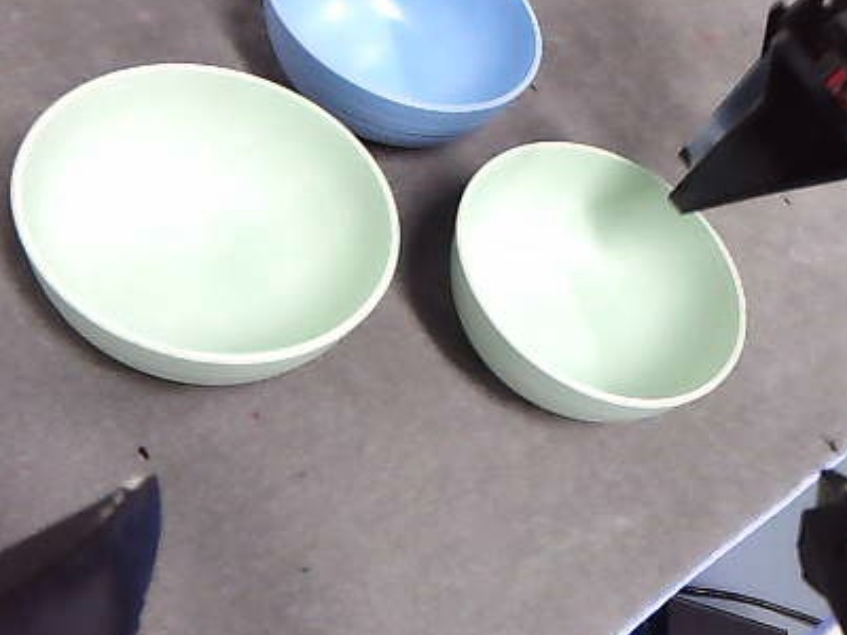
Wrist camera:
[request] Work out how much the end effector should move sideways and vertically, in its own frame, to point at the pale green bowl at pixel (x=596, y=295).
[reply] Right by 5.4 cm, then down by 8.7 cm.
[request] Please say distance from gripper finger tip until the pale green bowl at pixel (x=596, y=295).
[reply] 35.0 cm.
